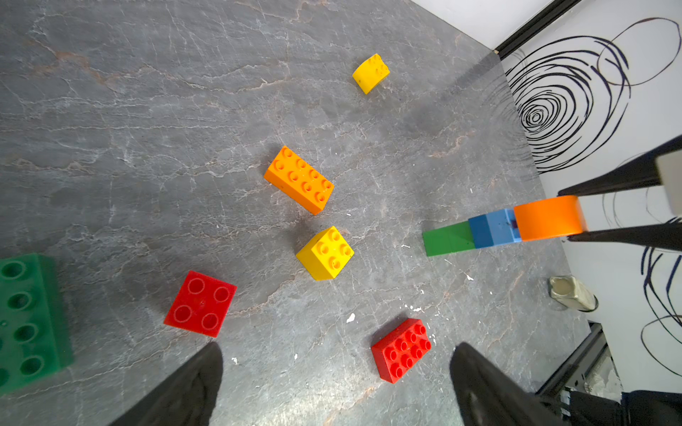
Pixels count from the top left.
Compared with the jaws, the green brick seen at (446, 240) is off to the right.
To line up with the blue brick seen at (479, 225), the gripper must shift right.
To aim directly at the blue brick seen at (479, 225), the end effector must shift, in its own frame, down.
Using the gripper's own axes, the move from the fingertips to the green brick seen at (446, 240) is 13.5 cm to the right, 7.1 cm down and 18.9 cm forward.
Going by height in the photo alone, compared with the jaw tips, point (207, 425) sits lower.
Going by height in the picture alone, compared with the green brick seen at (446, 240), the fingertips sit lower.
